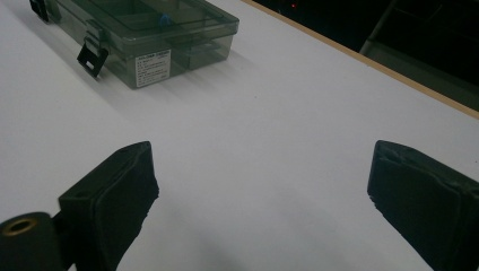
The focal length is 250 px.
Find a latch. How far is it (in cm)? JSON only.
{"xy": [94, 53], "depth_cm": 20.2}
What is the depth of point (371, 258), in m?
0.15
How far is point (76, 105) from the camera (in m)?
0.19
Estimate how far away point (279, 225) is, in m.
0.15
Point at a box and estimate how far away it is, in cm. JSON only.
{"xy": [154, 38], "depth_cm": 19.3}
